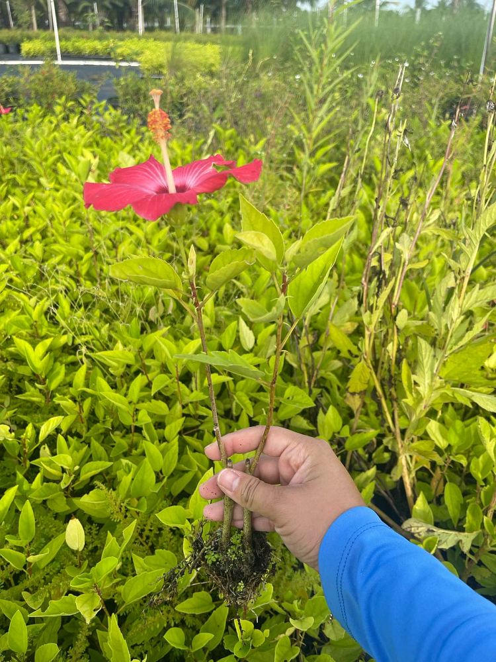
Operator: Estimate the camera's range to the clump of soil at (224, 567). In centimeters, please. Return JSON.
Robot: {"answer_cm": 49.7}
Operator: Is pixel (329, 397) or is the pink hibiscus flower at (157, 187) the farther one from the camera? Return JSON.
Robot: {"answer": "pixel (329, 397)"}
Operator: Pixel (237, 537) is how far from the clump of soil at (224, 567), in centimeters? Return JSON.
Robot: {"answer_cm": 2.3}
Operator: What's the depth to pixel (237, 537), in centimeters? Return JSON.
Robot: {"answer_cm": 50.7}
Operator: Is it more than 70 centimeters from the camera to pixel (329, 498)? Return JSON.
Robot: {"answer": false}
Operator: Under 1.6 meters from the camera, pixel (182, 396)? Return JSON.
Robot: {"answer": true}
